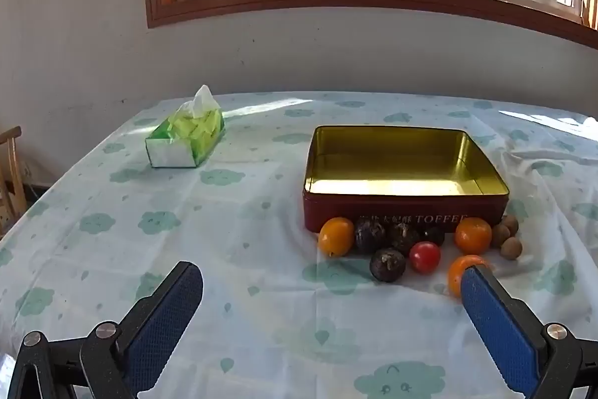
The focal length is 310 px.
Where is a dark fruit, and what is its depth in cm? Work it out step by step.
Position in the image: (388, 263)
Endpoints: (369, 265), (406, 265)
Size in pixels = 406 - 369 = 37 px
Actual size ≈ 3.4 cm
Depth = focal length * actual size / size in pixels = 310 * 3.4 / 37 = 28.5 cm
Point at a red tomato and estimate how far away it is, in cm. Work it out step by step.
Position in the image: (424, 256)
Endpoints: (424, 241), (424, 274)
Size in pixels = 274 - 241 = 33 px
Actual size ≈ 3.1 cm
Depth = focal length * actual size / size in pixels = 310 * 3.1 / 33 = 29.1 cm
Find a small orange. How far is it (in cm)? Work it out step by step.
Position in the image: (335, 238)
Endpoints: (335, 255), (337, 217)
Size in pixels = sqrt((337 - 335)^2 + (255 - 217)^2) = 38 px
Actual size ≈ 3.8 cm
Depth = focal length * actual size / size in pixels = 310 * 3.8 / 38 = 31.0 cm
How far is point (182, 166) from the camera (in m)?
0.451
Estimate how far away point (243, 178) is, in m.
0.426
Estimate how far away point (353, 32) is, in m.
0.779
